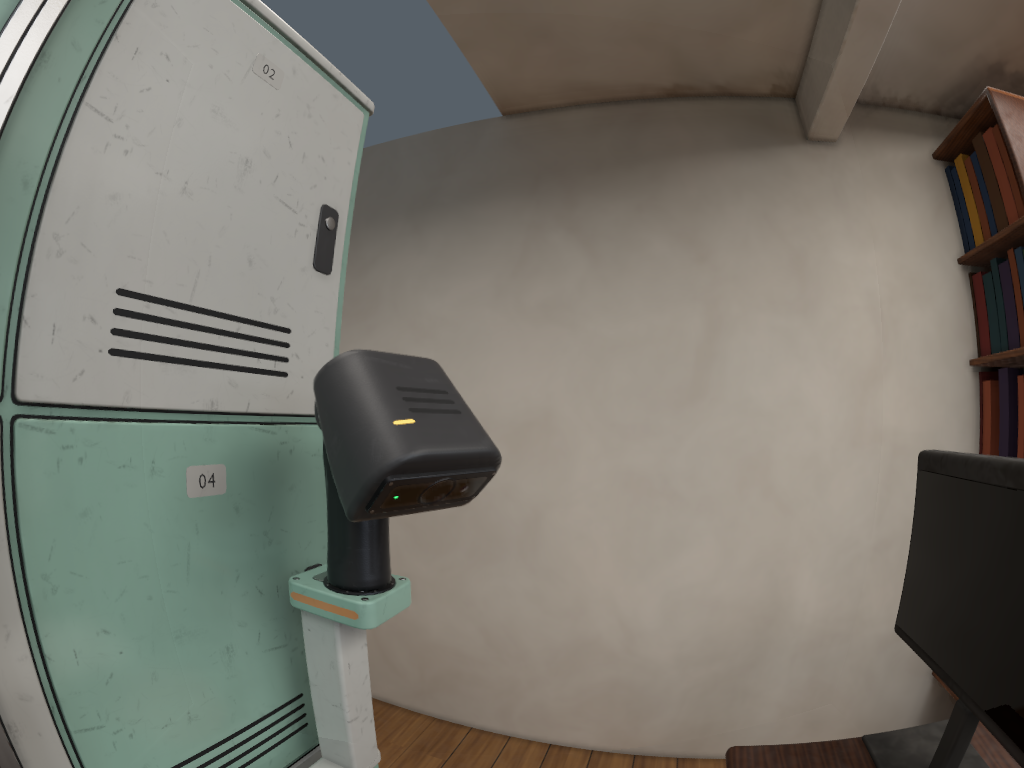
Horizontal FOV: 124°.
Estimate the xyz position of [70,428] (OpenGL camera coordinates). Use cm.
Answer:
(-22.3, -2.2, -16.4)

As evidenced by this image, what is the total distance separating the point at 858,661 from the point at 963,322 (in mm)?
1356

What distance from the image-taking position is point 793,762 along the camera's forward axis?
1.909 feet

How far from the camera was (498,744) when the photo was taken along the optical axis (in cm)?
158.9

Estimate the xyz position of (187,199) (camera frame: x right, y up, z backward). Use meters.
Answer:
(-0.201, 0.114, -0.229)

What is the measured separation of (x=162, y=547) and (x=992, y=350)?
2148 millimetres

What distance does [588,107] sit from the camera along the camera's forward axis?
174.6 cm

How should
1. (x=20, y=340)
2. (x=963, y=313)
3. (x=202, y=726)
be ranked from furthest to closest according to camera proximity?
(x=963, y=313) → (x=202, y=726) → (x=20, y=340)

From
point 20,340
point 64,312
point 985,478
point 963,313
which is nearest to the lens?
point 20,340

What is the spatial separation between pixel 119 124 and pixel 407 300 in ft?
5.883

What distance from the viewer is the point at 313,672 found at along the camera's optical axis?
282 millimetres

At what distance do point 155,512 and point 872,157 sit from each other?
2233mm

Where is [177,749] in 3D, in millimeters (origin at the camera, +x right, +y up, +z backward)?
(-217, -237, -185)

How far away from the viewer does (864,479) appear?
132.4 cm

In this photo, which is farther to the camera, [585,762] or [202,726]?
[585,762]

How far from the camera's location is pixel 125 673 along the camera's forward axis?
6.68 inches

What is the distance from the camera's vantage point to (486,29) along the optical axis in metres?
1.318

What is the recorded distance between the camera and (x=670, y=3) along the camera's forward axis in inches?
43.98

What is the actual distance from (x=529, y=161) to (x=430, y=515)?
150.5 cm

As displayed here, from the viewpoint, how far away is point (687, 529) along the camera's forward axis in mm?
1522

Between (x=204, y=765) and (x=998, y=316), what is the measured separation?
2171 mm

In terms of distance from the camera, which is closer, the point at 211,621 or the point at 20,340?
the point at 20,340

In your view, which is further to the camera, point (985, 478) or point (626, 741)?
point (626, 741)
